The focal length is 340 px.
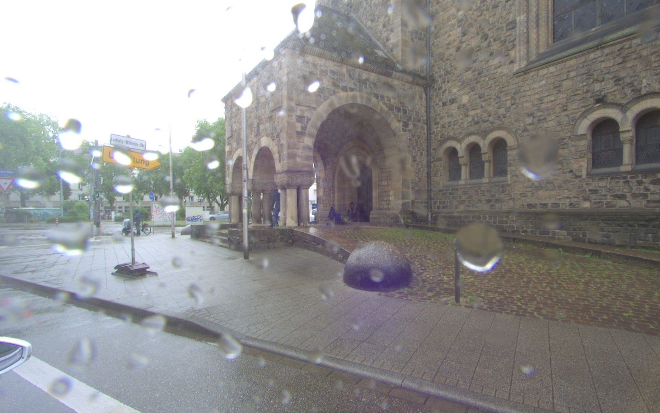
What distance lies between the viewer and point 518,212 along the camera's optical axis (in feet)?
39.3

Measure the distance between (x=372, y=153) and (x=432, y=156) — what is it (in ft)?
9.13

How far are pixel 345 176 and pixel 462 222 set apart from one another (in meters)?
6.95

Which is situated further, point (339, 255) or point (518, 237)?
point (518, 237)

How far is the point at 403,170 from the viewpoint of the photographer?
1443 cm

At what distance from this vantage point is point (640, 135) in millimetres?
9574

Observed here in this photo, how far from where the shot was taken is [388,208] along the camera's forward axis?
49.4 feet

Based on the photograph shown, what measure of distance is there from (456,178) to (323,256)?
8.15m

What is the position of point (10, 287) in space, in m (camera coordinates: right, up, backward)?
(-6.78, -1.52, -7.15)

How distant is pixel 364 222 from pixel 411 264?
10.0m

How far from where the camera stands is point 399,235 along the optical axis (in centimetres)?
1189

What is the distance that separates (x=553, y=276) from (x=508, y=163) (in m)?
7.28

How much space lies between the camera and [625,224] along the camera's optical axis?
949 centimetres

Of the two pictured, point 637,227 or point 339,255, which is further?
point 637,227

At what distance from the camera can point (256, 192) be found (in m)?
14.3

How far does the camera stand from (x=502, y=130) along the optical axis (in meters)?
12.5

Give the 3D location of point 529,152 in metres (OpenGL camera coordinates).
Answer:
(6.92, 2.00, -11.72)

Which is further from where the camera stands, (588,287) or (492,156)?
(492,156)

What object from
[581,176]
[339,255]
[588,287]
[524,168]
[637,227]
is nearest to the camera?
[588,287]

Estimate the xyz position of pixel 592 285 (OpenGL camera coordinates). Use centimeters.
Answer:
(444, -119, -573)

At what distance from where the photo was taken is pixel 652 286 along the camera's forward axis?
559 cm

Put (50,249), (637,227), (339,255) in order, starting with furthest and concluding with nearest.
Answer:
1. (50,249)
2. (637,227)
3. (339,255)

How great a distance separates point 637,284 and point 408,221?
8884mm
